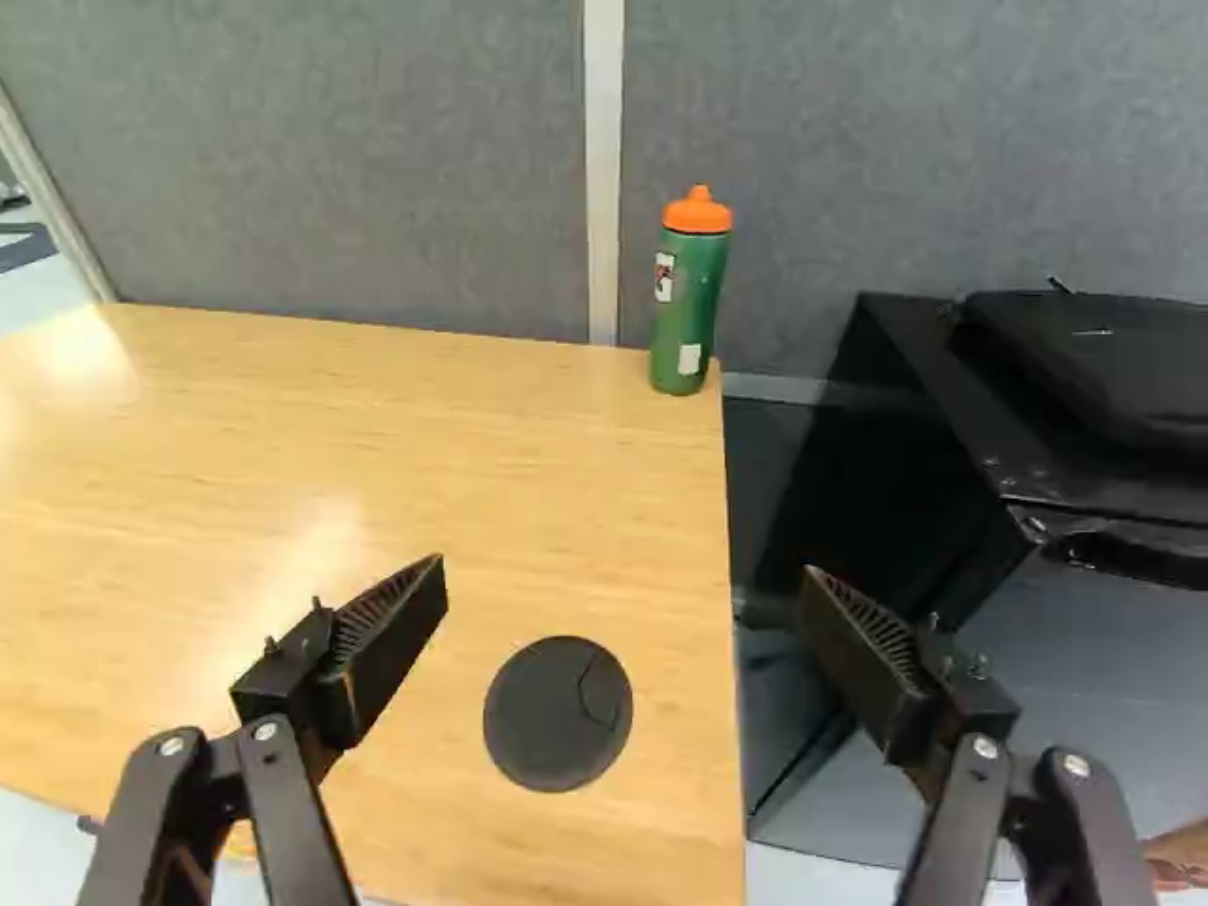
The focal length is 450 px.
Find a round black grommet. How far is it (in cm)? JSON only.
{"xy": [559, 714], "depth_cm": 28.0}
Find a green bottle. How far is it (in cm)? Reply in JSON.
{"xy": [689, 302], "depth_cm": 48.9}
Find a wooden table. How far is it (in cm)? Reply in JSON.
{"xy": [378, 444], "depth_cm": 47.6}
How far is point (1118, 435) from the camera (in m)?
0.324
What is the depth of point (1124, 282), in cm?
55.4
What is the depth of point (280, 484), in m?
0.426
